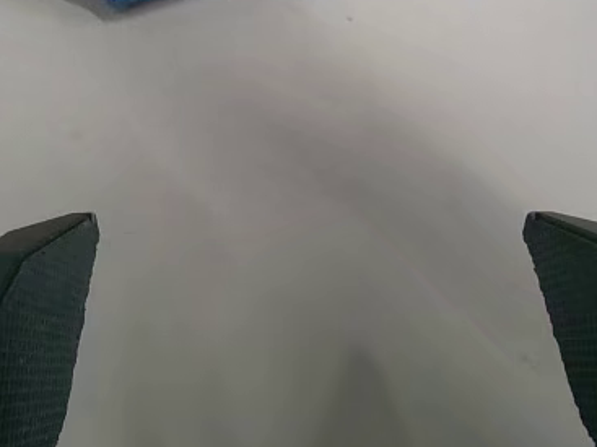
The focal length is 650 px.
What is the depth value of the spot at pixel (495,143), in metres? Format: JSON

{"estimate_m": 0.17}

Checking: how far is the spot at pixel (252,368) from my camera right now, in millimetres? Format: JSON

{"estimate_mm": 122}

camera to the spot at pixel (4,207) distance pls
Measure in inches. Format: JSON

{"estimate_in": 5}

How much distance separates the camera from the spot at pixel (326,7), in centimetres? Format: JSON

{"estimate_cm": 19}

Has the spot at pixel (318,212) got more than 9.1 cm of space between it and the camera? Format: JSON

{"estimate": true}

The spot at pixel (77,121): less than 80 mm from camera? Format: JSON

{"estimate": false}

